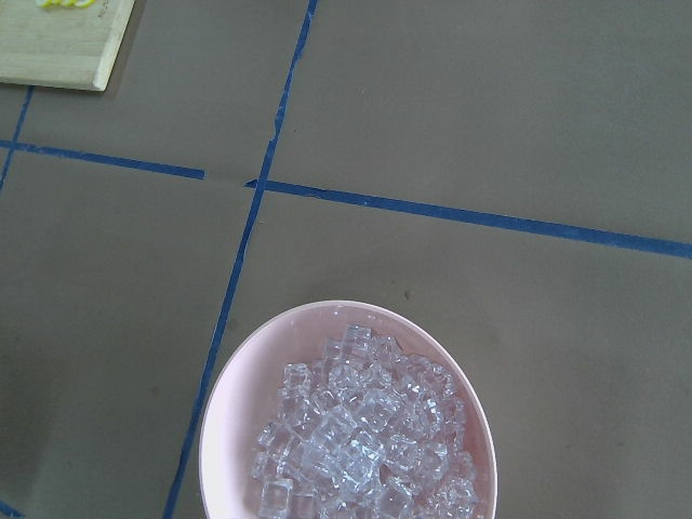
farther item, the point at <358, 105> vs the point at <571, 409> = point at <358, 105>
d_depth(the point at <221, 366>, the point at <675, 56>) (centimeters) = 10.1
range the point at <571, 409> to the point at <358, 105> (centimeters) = 31.4
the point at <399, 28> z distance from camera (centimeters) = 46.9
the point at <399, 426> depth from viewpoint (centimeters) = 35.9
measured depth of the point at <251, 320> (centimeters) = 47.1
